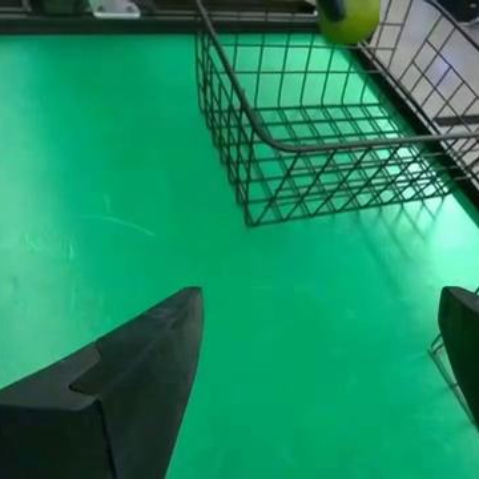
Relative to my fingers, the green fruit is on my right.
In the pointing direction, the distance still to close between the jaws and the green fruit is 23 cm.
